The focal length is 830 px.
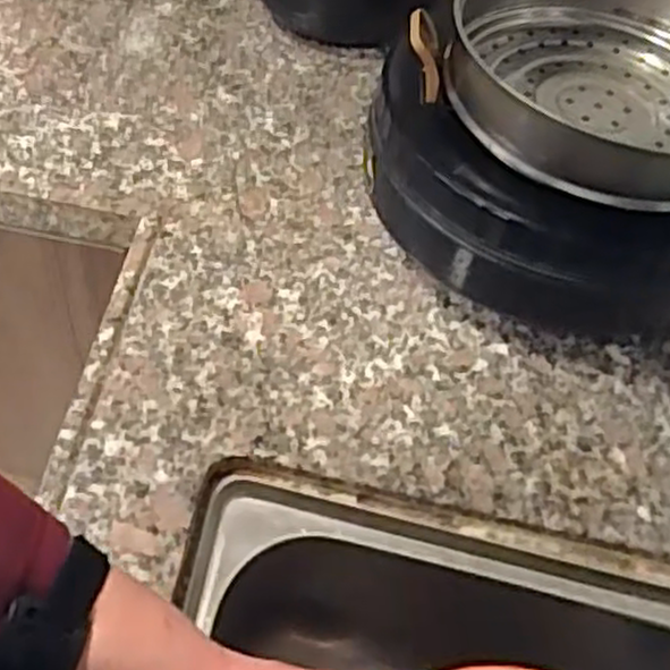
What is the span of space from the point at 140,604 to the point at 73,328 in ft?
1.87

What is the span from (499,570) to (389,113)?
320 millimetres

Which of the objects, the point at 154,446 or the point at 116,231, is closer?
the point at 154,446

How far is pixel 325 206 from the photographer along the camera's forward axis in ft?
2.35

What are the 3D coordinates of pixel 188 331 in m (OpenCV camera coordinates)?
(-0.112, -0.003, 0.624)

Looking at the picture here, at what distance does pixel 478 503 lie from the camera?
0.59 meters

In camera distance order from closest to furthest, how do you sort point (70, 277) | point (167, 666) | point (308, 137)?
point (167, 666) < point (308, 137) < point (70, 277)

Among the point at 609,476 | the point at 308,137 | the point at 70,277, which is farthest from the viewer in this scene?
the point at 70,277

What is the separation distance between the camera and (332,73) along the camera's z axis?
32.60 inches

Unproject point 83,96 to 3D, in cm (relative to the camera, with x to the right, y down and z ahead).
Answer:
(-23.9, -22.6, 74.0)

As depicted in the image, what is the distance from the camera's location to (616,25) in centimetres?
68.5

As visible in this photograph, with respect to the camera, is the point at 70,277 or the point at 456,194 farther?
the point at 70,277

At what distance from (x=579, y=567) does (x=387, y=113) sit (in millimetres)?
329

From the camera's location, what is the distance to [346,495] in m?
0.59

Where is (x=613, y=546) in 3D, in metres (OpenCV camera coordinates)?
(0.170, 0.128, 0.592)

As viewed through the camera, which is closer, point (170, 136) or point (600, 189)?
point (600, 189)

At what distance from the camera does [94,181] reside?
2.240 feet

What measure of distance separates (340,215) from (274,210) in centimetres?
5.6

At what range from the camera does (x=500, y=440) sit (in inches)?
24.21

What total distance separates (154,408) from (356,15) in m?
0.46

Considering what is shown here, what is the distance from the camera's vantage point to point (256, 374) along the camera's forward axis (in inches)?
24.11

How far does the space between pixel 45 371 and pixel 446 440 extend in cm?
60.6

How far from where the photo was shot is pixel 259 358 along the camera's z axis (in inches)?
24.40
